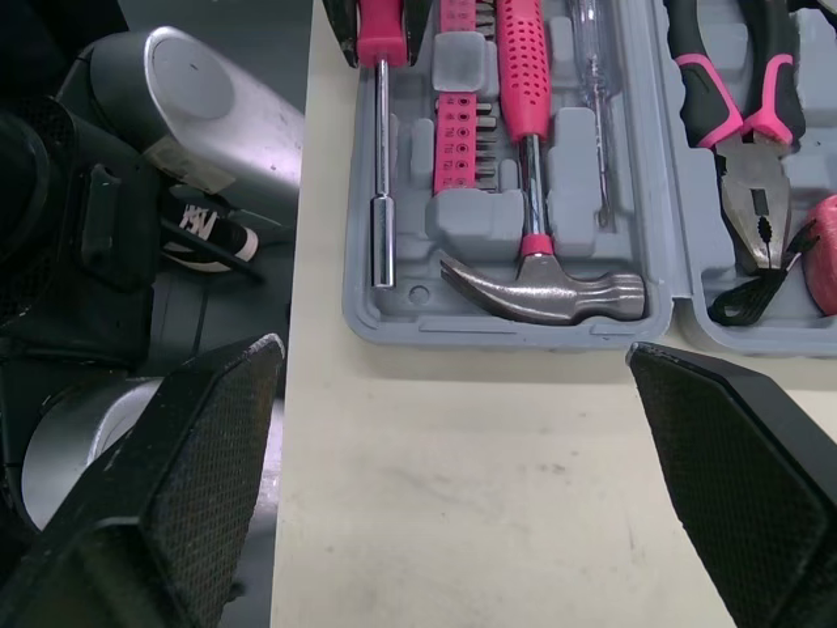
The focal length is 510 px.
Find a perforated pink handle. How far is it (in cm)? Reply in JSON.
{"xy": [521, 39], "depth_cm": 21.7}
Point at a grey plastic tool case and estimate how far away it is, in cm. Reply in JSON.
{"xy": [670, 236], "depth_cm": 19.0}
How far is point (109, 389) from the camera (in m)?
0.254
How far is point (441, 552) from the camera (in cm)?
17.7
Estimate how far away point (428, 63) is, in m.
0.225
